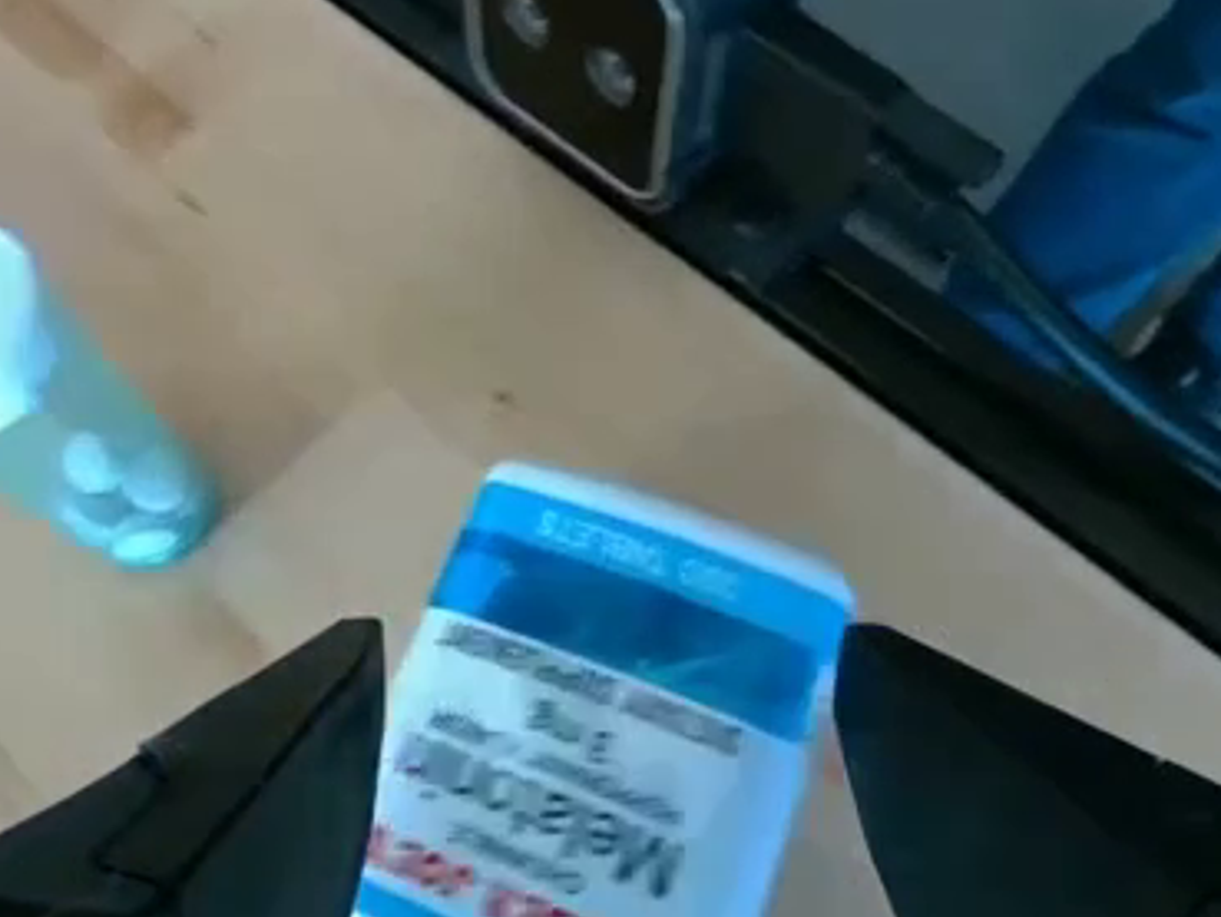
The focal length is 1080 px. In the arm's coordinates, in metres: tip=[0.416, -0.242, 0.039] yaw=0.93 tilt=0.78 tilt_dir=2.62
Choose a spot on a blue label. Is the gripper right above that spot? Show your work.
Blue label: at (597, 753)
Where the gripper would land: (636, 699)
Gap right in the image ~ -0.004 m
Gap up in the image ~ -0.006 m
Image right, in the arm's axes = (cos(yaw), sin(yaw)) = (cos(0.93), sin(0.93)) = (0.598, 0.802)
Image up, in the arm's axes = (-sin(yaw), cos(yaw)) = (-0.802, 0.598)
Move = gap right * image right + gap up * image up = -0.004 * (0.598, 0.802) + (-0.006) * (-0.802, 0.598) = (0.002, -0.007) m
Target = tip + move = (0.416, -0.242) + (0.002, -0.007) = (0.418, -0.249) m
Length of the move = sqrt(0.002**2 + (-0.007)**2) = 0.007 m
Lined up (within 0.02 m)? 0.007 < 0.02, so yes
